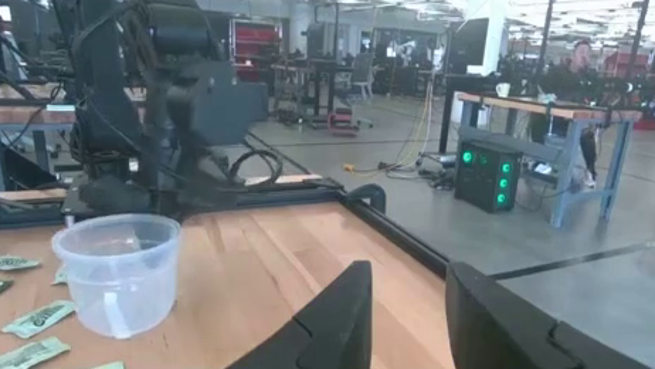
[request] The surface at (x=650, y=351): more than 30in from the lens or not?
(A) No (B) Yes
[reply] B
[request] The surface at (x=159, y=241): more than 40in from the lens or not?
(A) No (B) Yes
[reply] A
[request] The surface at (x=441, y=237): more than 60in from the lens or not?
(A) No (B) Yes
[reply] B
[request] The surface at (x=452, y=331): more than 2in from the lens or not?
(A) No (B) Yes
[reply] B
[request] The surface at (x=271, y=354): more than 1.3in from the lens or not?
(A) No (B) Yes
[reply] B
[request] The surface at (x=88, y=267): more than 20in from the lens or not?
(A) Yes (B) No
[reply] B
